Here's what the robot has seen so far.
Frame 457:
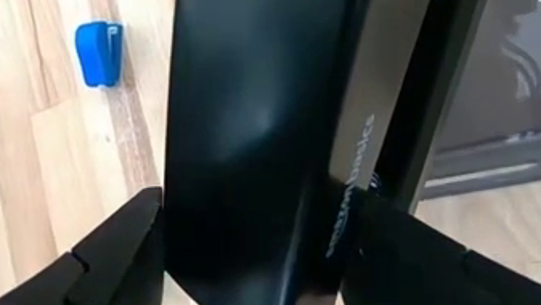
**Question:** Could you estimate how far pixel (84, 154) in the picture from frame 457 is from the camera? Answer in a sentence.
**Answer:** The camera sees pixel (84, 154) in the picture from frame 457 at a depth of 0.321 meters.

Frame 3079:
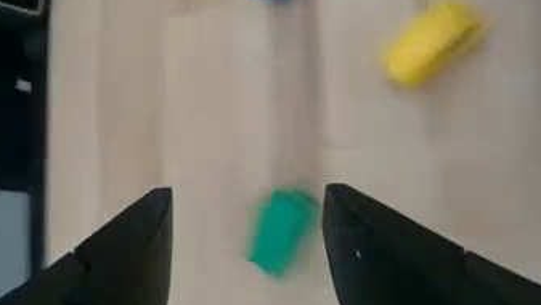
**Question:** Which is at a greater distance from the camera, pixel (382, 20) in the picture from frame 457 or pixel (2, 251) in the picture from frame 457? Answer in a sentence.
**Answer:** Comparing how far pixel (382, 20) in the picture from frame 457 and pixel (2, 251) in the picture from frame 457 are from the camera, the farther is pixel (2, 251) in the picture from frame 457.

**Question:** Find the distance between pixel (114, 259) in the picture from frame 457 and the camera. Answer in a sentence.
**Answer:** Pixel (114, 259) in the picture from frame 457 sits 0.070 meters from the camera.

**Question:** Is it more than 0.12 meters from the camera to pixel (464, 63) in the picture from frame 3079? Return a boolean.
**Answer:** true

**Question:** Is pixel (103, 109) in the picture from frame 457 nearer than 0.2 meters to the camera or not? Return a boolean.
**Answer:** false

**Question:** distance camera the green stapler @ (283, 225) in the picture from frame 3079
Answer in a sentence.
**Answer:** The image puts the green stapler @ (283, 225) in the picture from frame 3079 at a depth of 0.228 meters.

